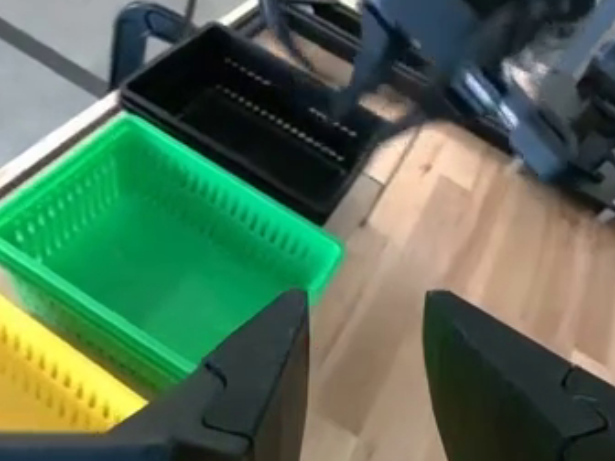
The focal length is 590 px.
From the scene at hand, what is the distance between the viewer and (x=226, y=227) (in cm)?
37.0

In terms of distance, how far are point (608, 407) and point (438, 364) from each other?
0.109 feet

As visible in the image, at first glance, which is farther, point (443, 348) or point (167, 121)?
point (167, 121)

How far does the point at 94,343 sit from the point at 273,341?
0.252 meters

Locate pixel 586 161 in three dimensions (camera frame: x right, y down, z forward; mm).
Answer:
(297, -73, 619)

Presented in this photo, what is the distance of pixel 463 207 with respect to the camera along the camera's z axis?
57.5 centimetres

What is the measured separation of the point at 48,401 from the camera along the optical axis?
11.48 inches

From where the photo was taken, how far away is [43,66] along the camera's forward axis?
174.9 cm

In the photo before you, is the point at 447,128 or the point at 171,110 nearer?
the point at 171,110

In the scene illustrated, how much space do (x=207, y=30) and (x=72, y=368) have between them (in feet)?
0.925

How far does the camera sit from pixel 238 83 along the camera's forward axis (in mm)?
474

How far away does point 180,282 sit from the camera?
372 mm

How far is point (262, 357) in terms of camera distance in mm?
77

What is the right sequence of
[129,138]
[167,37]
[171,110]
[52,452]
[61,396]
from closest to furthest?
[52,452]
[61,396]
[129,138]
[171,110]
[167,37]

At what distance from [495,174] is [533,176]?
0.051m

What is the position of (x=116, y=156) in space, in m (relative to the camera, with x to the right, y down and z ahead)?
(-0.115, -0.045, 0.358)

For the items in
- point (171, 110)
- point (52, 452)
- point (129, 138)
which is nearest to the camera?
point (52, 452)

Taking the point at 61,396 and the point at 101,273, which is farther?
the point at 101,273

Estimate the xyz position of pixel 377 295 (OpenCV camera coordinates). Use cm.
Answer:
(5.7, 5.2, 47.5)

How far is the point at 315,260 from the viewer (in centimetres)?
34.8

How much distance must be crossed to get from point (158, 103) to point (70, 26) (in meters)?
1.709

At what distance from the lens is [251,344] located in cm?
8.1
